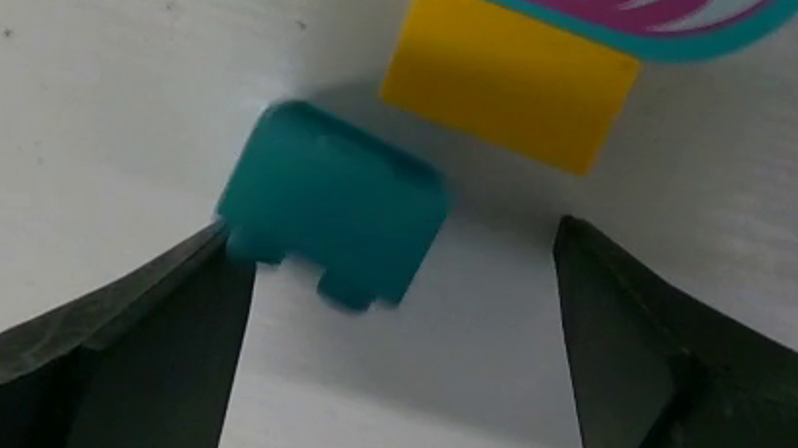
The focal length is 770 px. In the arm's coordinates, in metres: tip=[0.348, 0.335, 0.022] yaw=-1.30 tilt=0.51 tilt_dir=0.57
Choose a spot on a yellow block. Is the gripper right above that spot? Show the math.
Yellow block: pixel (482, 69)
Spot straight below the gripper: (401, 236)
Gap right in the image ~ 0.018 m
Gap up in the image ~ 0.043 m
Image right, in the arm's axes = (cos(yaw), sin(yaw)) = (cos(-1.30), sin(-1.30)) = (0.267, -0.964)
Image up, in the arm's axes = (-sin(yaw), cos(yaw)) = (0.964, 0.267)
Move = gap right * image right + gap up * image up = 0.018 * (0.267, -0.964) + 0.043 * (0.964, 0.267) = (0.046, -0.006) m
New position = tip + move = (0.348, 0.335) + (0.046, -0.006) = (0.394, 0.329) m
Length of the move = sqrt(0.046**2 + (-0.006)**2) = 0.046 m
Lined up (within 0.02 m)? 0.046 >= 0.02, so no
